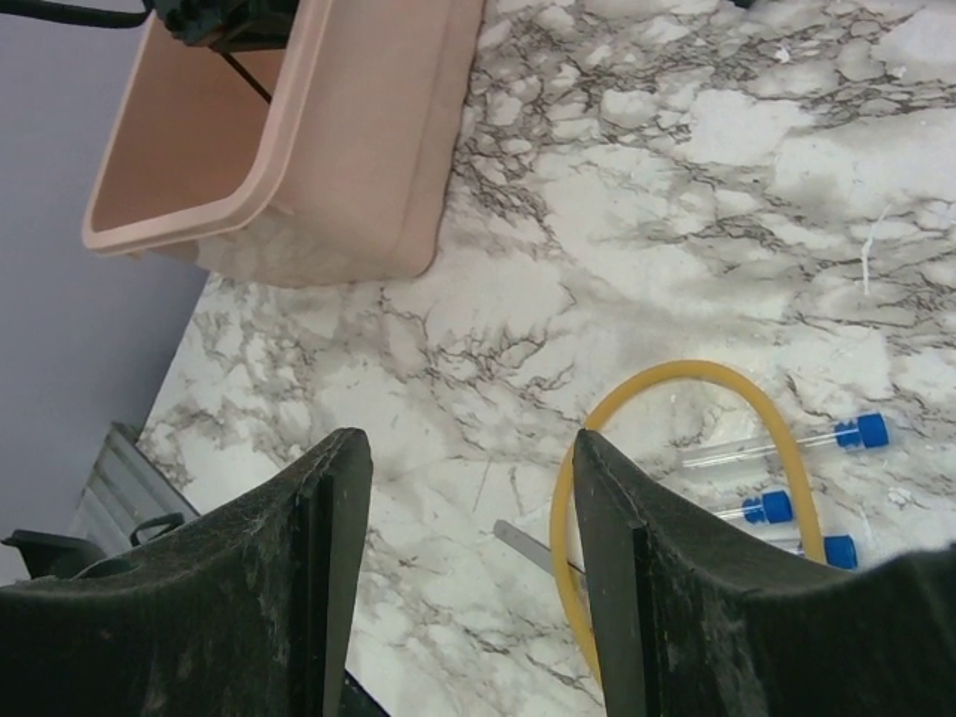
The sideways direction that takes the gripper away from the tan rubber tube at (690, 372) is left.
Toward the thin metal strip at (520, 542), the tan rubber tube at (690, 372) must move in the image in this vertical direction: down.
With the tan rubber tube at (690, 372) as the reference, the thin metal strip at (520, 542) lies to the left in the picture.
